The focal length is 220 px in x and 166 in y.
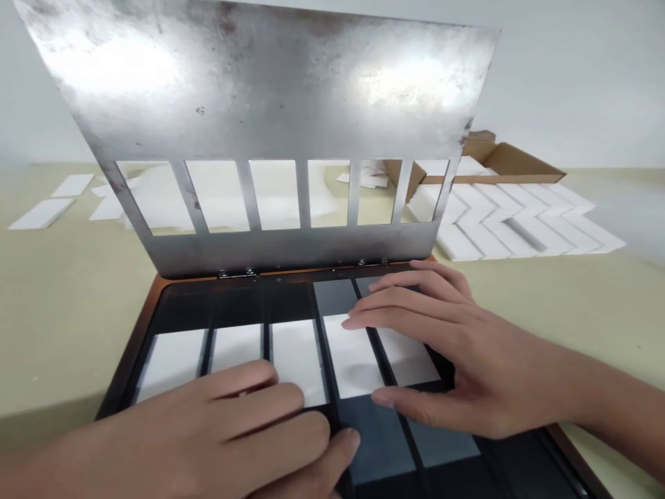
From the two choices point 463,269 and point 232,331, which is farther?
point 463,269

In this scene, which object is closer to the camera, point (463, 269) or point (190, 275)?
point (190, 275)

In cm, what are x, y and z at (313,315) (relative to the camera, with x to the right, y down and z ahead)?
(-1.8, 8.1, 20.4)

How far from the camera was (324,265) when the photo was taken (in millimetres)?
239

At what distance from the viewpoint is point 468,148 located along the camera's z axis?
468 mm

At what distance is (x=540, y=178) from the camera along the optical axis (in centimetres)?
36.9

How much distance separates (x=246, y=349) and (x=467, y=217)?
0.357 metres

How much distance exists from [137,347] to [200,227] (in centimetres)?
13.8

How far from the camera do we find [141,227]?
0.577 ft

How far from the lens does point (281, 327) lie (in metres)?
0.192

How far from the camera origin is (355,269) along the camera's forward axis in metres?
0.247

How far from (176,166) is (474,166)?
51.3cm

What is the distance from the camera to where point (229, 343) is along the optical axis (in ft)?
0.583

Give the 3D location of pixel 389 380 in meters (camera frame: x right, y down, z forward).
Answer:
(0.044, 0.135, 0.172)

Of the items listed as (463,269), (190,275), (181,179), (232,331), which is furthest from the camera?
(463,269)

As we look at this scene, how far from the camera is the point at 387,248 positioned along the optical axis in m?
0.241

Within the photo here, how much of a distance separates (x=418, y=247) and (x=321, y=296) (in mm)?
130

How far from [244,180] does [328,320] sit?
174 millimetres

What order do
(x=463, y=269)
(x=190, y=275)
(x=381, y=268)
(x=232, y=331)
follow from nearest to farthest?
1. (x=232, y=331)
2. (x=190, y=275)
3. (x=381, y=268)
4. (x=463, y=269)

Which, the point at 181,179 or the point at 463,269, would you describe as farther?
the point at 463,269

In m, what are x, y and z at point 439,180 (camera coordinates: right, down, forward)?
(0.164, -0.141, 0.345)

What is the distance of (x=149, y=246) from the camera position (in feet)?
0.612

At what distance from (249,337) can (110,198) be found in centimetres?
35.1
